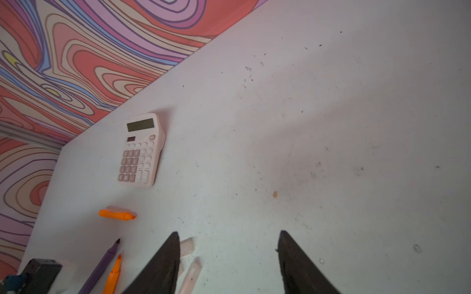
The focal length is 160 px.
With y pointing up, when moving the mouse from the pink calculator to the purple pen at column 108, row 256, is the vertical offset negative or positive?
negative

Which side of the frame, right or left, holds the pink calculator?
left

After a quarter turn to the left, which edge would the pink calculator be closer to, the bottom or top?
bottom

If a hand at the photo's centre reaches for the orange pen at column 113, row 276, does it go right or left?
left

